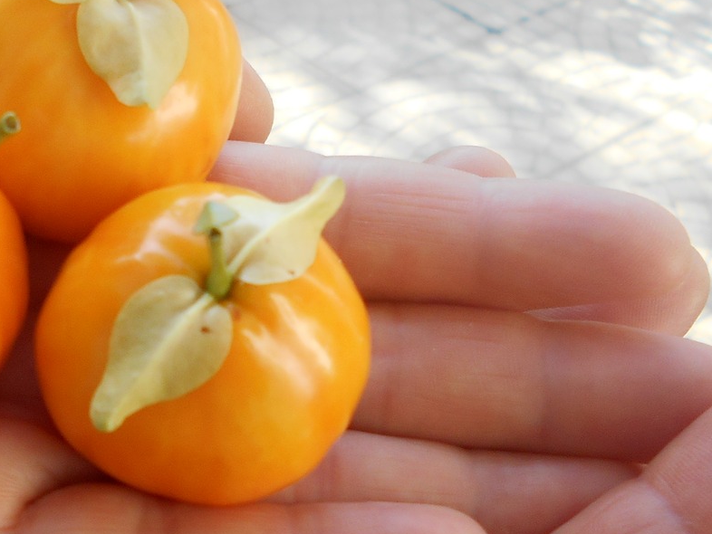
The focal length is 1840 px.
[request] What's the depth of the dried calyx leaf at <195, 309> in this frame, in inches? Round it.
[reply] roughly 8 inches
